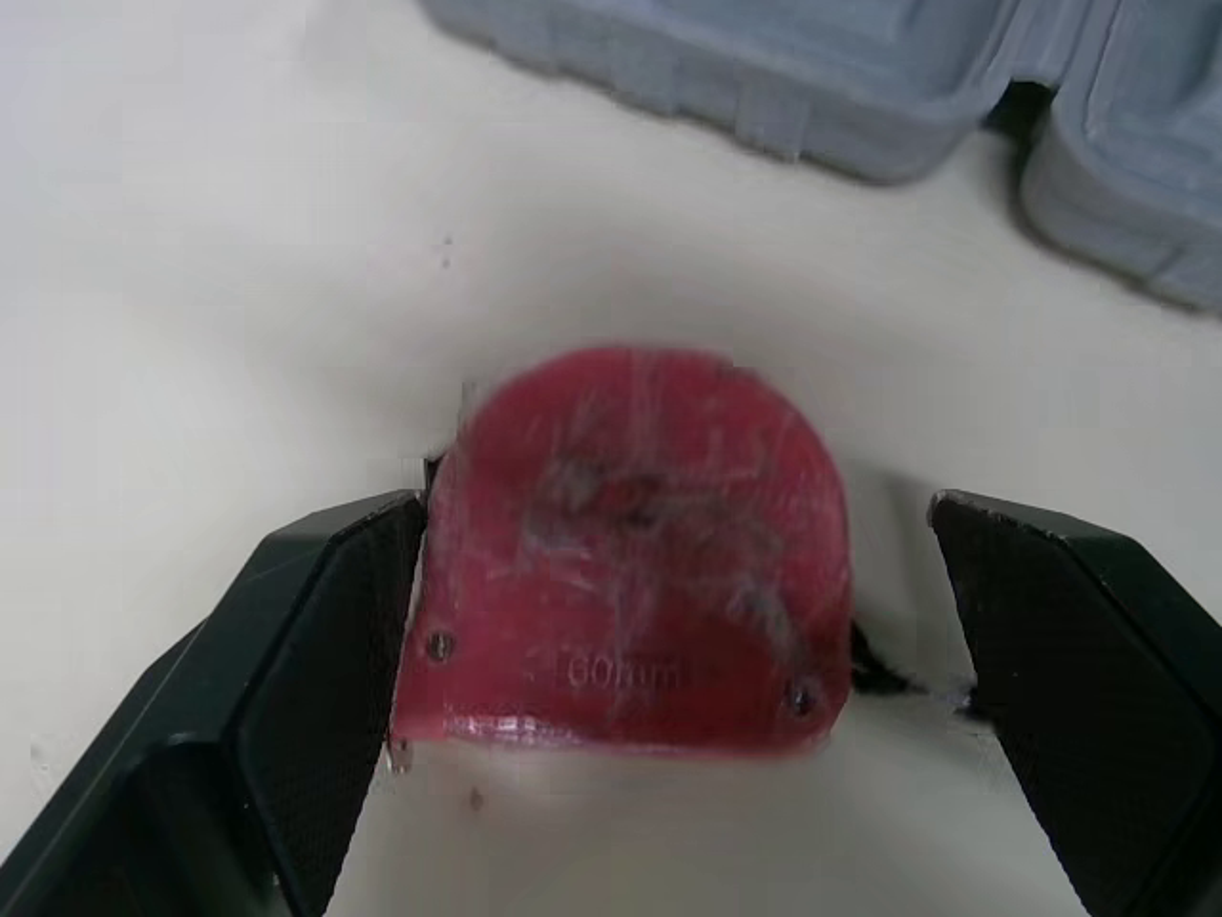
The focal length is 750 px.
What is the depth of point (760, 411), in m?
0.102
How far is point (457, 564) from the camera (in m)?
0.092
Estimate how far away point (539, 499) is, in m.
0.095
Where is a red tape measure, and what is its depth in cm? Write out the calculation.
Position in the image: (638, 556)
Edge pixels: (429, 542), (849, 558)
Apparent size = √((849 - 429)² + (558 - 542)²) = 420 px
Actual size ≈ 5.4 cm
Depth = focal length × actual size / apparent size = 750 × 5.4 / 420 = 9.6 cm
